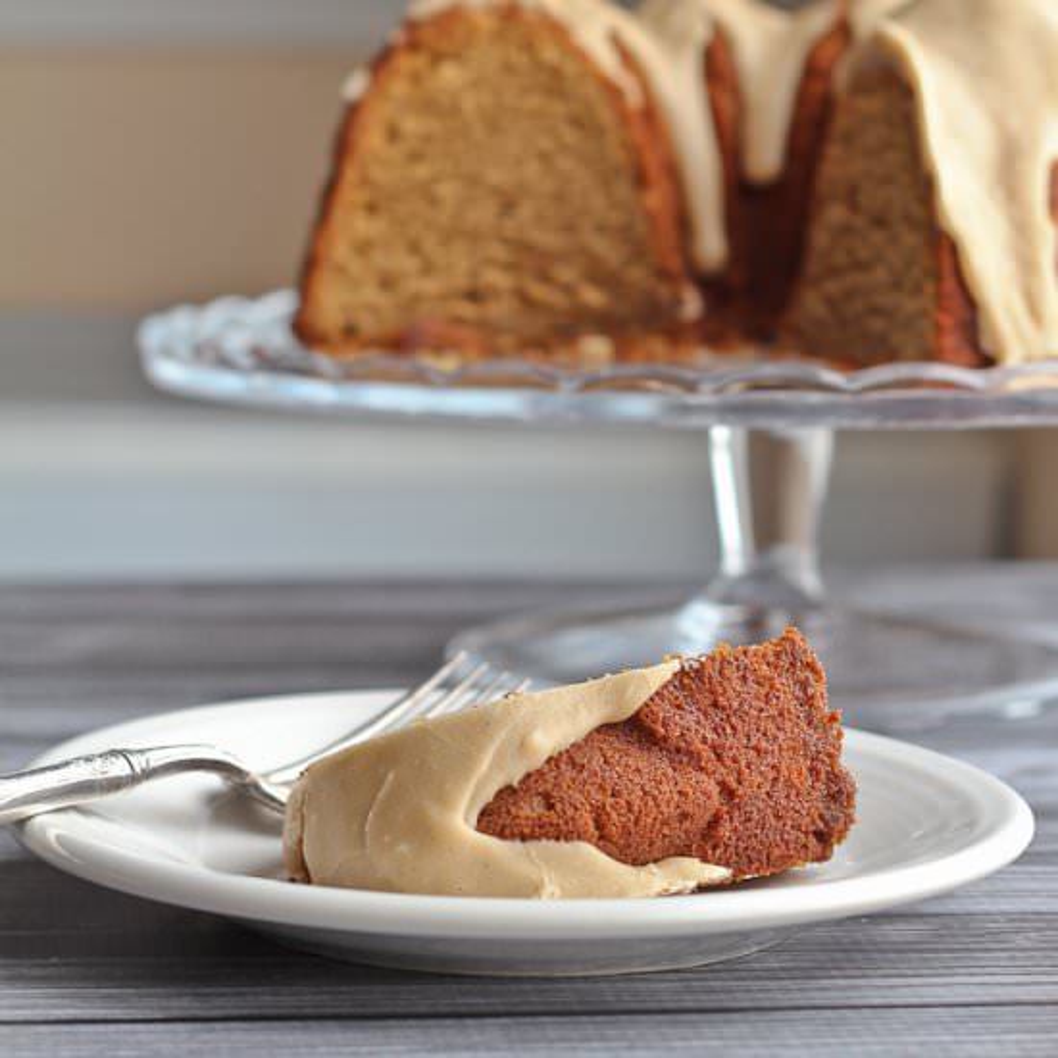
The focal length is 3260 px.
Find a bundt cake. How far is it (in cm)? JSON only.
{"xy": [593, 785], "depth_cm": 59.4}
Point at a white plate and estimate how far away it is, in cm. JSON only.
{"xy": [514, 939], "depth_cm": 55.1}
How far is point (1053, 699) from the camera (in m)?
0.872
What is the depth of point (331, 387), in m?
0.855
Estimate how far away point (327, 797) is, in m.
0.595
